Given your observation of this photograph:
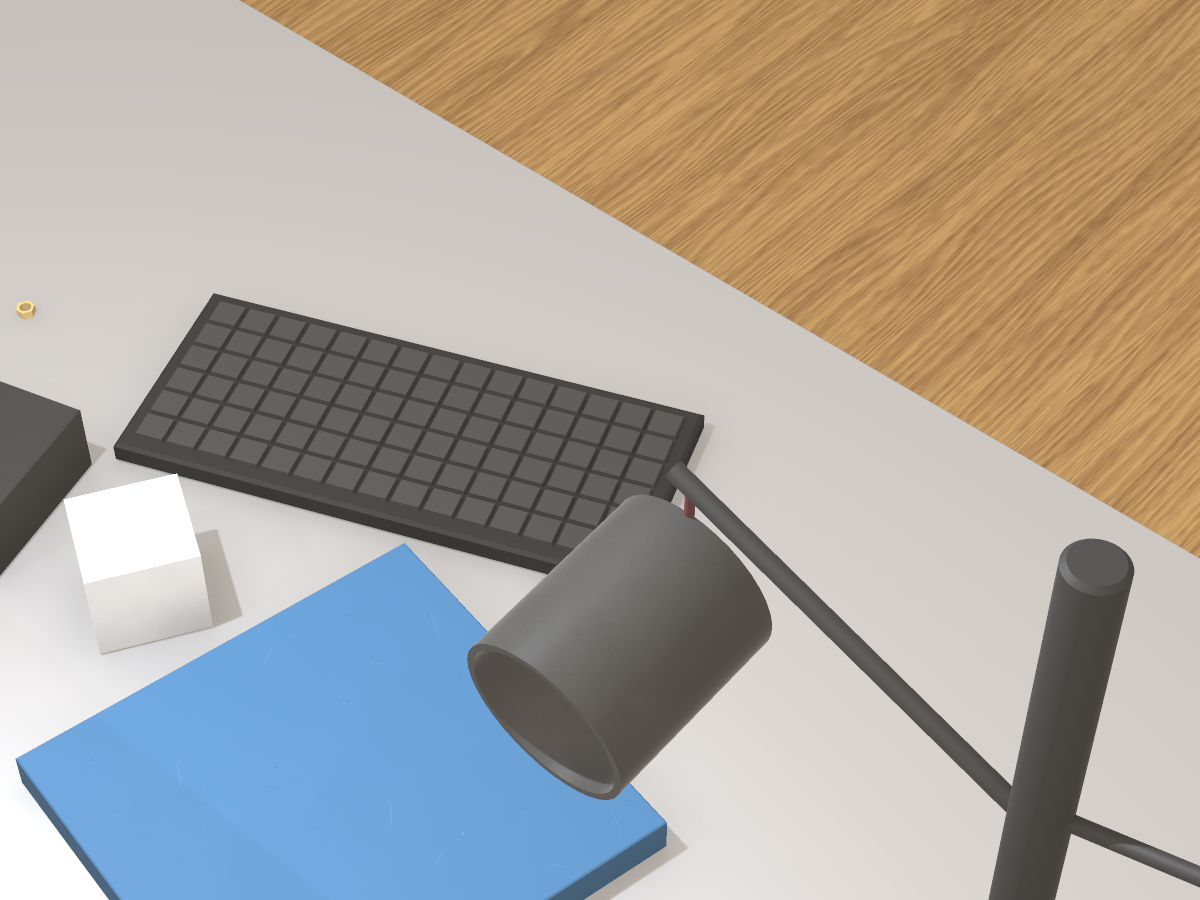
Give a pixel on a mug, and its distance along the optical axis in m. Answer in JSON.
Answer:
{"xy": [621, 645], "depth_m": 0.861}

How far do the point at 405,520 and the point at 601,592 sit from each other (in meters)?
0.496

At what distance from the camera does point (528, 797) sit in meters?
1.223

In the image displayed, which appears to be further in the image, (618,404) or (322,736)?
(618,404)

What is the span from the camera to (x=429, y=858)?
3.934 ft

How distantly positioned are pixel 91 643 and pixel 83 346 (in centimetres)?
22.2

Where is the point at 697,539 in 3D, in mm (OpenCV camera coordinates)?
(34, 31, 882)

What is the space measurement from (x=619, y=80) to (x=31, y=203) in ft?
5.184

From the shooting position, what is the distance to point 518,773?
4.045 feet

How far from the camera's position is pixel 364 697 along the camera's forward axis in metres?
1.264

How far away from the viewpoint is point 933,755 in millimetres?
1267

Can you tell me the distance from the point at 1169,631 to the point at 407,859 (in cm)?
42.0

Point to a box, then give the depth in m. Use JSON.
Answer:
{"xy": [330, 768], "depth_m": 1.235}

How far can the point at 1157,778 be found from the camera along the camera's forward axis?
125.8 centimetres

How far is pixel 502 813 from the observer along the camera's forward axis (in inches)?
47.90

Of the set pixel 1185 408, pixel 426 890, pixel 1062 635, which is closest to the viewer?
pixel 1062 635

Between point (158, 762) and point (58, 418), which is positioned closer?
point (158, 762)

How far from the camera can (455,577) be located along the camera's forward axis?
1.346m

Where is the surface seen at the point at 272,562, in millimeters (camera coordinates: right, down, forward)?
(-175, 60, 1353)
